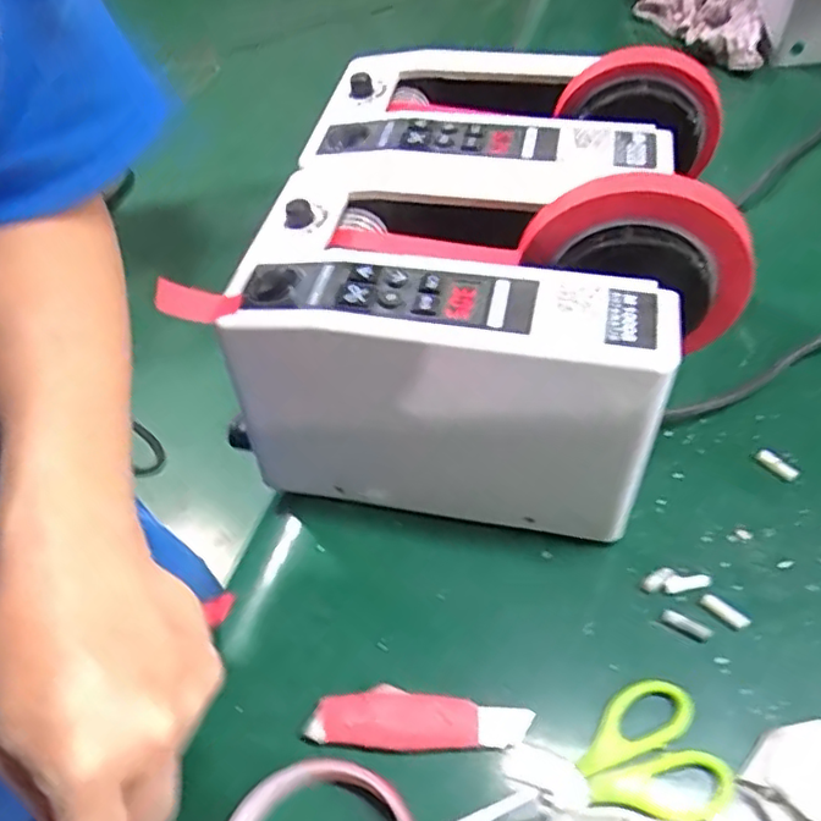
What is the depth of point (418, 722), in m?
0.333
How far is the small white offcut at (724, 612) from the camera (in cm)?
36.3
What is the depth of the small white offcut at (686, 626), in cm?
36.2
